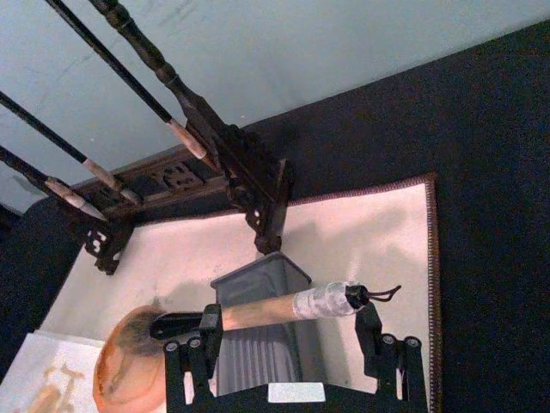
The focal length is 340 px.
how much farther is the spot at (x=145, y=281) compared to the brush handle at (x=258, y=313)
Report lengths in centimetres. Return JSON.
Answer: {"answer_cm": 20.5}
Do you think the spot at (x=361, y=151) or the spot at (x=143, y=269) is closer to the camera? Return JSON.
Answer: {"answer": "spot at (x=361, y=151)"}
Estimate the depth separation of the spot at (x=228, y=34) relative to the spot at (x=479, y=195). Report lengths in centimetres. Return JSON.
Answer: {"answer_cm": 13.6}
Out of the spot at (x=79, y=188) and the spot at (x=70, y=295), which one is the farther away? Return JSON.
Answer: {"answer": "spot at (x=70, y=295)"}
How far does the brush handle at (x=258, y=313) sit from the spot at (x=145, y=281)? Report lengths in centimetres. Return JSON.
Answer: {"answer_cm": 24.9}
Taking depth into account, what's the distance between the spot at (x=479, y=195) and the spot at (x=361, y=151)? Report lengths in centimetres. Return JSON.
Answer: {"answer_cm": 11.4}
